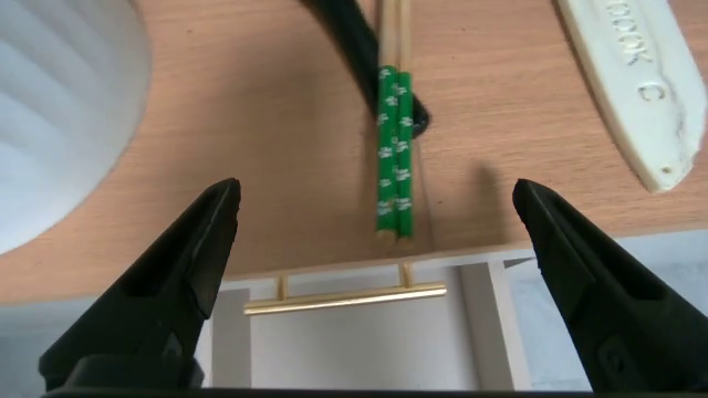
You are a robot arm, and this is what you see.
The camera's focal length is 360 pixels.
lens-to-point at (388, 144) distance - 5.9 in
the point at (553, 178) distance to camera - 5.9 in
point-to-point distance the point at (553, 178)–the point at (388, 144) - 2.8 in
